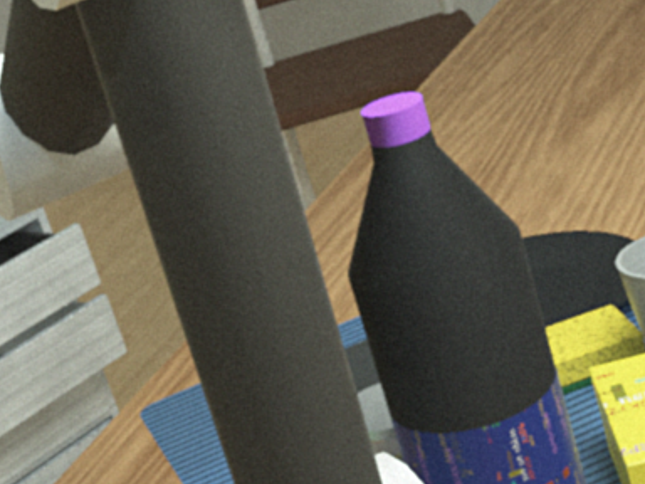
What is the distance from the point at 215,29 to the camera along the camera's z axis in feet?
1.94

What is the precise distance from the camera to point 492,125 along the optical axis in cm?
166.5

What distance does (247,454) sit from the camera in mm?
662

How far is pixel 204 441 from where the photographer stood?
1.15m

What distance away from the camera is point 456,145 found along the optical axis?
163.7cm

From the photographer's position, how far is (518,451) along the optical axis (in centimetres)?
73.7

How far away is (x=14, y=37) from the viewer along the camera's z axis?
0.71m

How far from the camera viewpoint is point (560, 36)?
192.3 centimetres

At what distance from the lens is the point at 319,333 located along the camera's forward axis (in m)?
0.65
